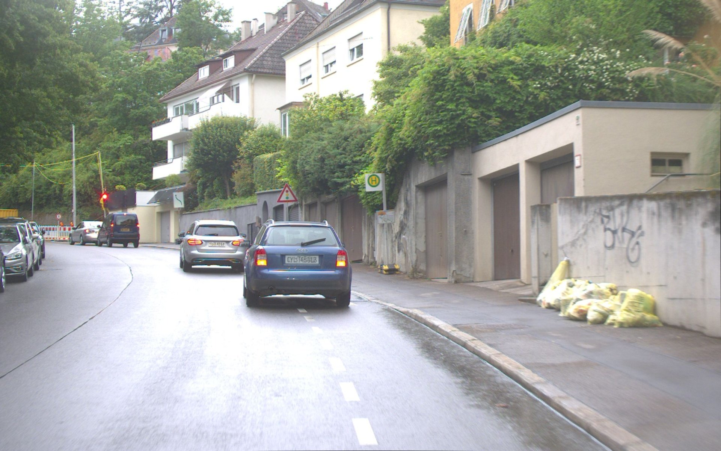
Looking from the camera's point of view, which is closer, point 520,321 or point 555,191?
point 520,321

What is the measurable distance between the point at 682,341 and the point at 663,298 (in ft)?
6.32

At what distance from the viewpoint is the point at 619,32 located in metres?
28.1

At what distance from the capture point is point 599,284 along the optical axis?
16.9m

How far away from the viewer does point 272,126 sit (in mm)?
66057

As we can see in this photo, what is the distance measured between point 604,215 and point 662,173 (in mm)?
4015

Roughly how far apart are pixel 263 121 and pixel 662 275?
54737 millimetres

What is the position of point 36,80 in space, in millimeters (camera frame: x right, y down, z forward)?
(-8941, -3866, 35767)

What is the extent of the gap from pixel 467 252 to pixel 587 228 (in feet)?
30.3

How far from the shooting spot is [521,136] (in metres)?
24.9

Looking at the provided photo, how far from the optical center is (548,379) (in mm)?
10987

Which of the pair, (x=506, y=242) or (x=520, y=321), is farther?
(x=506, y=242)

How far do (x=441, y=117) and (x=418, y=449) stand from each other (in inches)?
793

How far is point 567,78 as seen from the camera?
27687mm

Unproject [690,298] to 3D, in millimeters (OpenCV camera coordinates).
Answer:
(3701, 858, 14338)

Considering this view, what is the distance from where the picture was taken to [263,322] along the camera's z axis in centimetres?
1791

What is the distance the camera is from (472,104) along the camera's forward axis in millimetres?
27406

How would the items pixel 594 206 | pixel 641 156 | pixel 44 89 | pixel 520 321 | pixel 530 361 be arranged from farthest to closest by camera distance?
pixel 44 89
pixel 641 156
pixel 594 206
pixel 520 321
pixel 530 361

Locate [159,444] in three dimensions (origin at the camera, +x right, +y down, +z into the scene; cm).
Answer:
(-129, 144, 835)

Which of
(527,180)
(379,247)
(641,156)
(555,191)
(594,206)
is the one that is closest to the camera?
(594,206)

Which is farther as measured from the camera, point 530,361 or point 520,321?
point 520,321

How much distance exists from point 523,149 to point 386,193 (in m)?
10.4

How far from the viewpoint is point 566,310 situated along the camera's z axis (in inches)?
707
